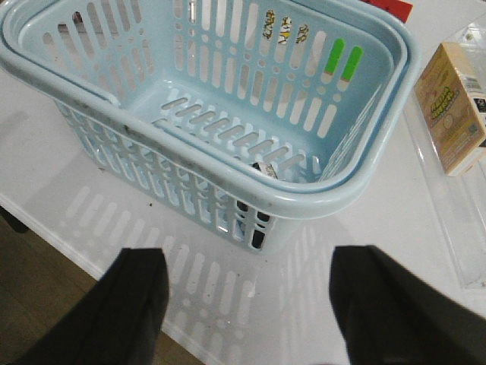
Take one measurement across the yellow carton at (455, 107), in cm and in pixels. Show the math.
Real size ≈ 15.9 cm
Endpoints: (436, 51), (474, 162)
Size in the image = √((474 − 436)² + (162 − 51)²) = 117 px
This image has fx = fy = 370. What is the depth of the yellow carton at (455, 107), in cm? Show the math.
Distance = focal length × real size ÷ size in the image = 370 × 15.9 ÷ 117 = 50.3 cm
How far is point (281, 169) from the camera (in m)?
0.46
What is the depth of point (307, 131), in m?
0.47
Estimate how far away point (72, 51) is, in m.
0.38
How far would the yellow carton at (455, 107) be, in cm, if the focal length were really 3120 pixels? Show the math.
Distance = focal length × real size ÷ size in the image = 3120 × 15.9 ÷ 117 = 424.0 cm
